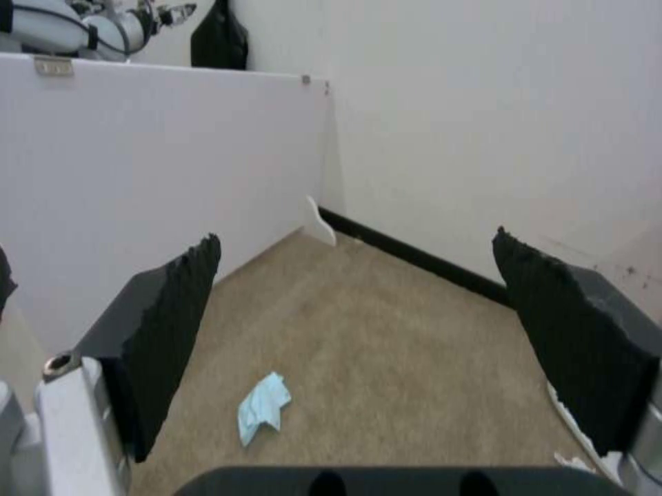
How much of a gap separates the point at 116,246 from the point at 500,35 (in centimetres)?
101.4

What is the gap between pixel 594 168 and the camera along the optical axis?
901 millimetres

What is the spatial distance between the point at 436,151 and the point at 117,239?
0.90 metres

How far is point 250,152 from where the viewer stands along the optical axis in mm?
879

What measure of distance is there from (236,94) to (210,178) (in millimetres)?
159

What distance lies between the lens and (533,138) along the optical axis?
94.8 cm

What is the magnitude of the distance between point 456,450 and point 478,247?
1.938ft

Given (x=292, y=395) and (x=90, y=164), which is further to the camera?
(x=292, y=395)

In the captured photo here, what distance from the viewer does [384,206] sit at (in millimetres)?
1209

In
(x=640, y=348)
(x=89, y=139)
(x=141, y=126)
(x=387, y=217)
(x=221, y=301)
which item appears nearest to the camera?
(x=640, y=348)

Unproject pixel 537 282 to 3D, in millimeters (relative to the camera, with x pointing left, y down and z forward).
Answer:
(-62, 8, 100)

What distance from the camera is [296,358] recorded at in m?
0.75

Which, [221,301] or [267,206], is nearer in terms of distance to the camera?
[221,301]

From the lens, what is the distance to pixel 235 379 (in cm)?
67.4

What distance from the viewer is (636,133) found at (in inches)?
33.25

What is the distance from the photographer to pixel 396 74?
107.7cm

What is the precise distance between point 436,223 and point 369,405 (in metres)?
0.61

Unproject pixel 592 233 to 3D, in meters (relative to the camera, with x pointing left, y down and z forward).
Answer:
(-0.732, -0.030, 0.938)

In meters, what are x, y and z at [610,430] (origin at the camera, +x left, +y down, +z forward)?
(-0.066, 0.033, 0.079)

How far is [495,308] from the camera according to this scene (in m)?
1.06

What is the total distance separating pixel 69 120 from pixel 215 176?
1.041ft

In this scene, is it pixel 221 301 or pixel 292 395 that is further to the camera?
pixel 221 301

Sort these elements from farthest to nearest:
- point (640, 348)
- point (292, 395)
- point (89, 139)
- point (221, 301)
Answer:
point (221, 301) → point (292, 395) → point (89, 139) → point (640, 348)
